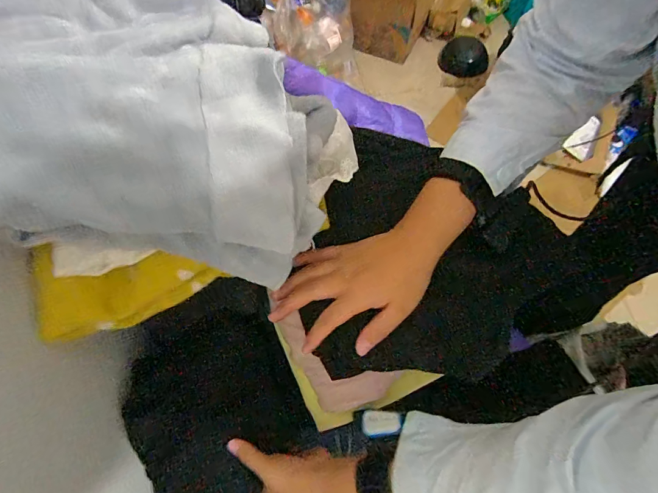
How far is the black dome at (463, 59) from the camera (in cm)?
153.0
